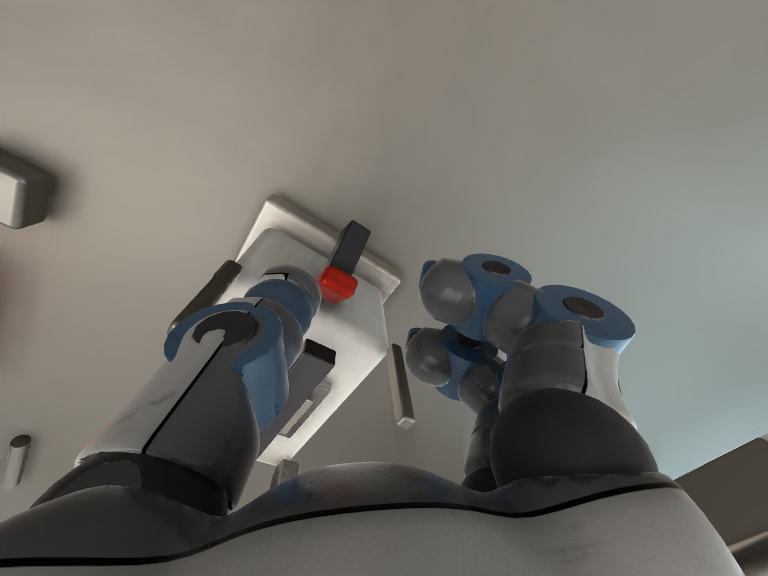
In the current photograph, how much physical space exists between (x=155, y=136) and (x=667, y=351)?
0.575 meters

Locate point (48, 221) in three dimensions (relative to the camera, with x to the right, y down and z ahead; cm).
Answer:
(-26.8, -5.3, 23.1)

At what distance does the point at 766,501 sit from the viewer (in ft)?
6.466

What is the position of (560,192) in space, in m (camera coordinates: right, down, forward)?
(0.153, -0.083, 0.252)

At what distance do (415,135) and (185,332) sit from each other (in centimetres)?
20.9

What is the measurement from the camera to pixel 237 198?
0.767ft

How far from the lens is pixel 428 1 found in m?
0.183

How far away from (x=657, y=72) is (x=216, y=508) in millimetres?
343

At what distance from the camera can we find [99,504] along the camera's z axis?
0.035m

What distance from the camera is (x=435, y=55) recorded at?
0.197m

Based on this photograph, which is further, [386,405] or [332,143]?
[386,405]

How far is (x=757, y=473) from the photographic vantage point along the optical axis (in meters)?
2.053

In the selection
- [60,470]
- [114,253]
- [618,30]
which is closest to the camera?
[618,30]

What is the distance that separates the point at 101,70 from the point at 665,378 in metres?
0.654

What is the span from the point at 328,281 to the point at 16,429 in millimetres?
477

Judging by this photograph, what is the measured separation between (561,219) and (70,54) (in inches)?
14.90

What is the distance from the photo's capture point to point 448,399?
0.378 m

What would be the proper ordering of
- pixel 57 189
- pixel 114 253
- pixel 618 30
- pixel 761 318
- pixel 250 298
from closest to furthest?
pixel 250 298, pixel 618 30, pixel 57 189, pixel 114 253, pixel 761 318

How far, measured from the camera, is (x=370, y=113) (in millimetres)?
211

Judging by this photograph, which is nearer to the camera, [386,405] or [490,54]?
[490,54]

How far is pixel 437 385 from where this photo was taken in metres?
0.107

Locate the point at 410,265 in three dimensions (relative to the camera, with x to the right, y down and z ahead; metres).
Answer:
(0.025, -0.021, 0.276)

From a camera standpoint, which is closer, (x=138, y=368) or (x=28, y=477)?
(x=138, y=368)
